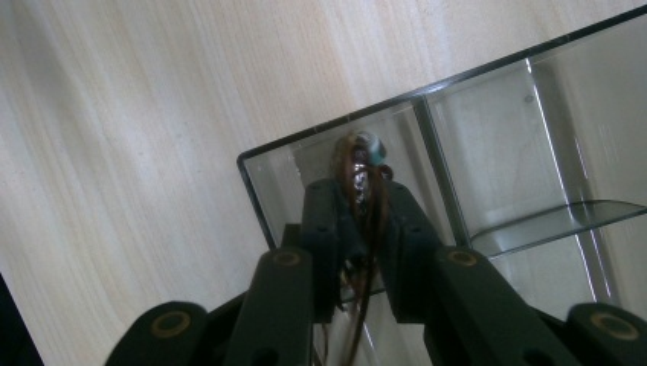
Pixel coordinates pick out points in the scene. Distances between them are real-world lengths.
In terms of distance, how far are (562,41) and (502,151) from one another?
0.05m

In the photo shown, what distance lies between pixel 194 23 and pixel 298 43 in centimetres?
4.4

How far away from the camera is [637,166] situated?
5.21 inches

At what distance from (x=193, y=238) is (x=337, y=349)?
0.277 feet

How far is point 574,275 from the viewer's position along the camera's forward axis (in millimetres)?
140

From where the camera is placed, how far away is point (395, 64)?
0.14 metres

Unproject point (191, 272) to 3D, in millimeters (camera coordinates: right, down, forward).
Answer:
(-62, 42, 155)

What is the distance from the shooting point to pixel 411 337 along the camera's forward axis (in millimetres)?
152

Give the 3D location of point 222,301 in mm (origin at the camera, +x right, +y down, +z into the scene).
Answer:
(-48, 56, 156)

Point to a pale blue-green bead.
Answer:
(371, 144)

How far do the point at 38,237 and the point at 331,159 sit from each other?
14.6cm

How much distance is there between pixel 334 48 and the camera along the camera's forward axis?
0.14 m

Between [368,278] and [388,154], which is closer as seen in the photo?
[368,278]

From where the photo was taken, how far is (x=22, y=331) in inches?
6.56

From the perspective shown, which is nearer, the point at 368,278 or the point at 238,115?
the point at 368,278

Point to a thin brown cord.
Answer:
(366,235)

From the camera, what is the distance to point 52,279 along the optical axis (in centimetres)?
16.1

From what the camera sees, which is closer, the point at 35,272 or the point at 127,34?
the point at 127,34

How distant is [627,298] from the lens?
0.461 feet
